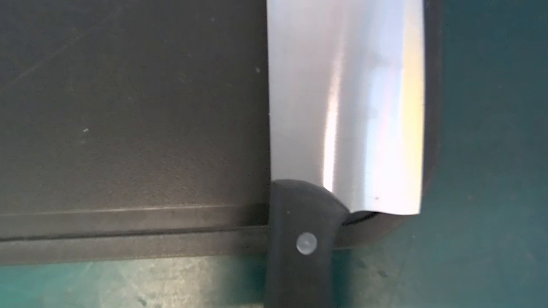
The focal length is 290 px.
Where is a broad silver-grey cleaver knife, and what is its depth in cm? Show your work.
Location: (346, 36)
Edge pixels: (271, 187), (422, 189)
Size in the image = √((422 - 271)² + (189 - 187)²) = 151 px
True size ≈ 6.5 cm
Distance from the camera = focal length · true size / size in the image = 290 · 6.5 / 151 = 12.5 cm
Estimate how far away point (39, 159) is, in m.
0.124
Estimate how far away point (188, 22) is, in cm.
12.3
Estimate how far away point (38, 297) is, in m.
0.128
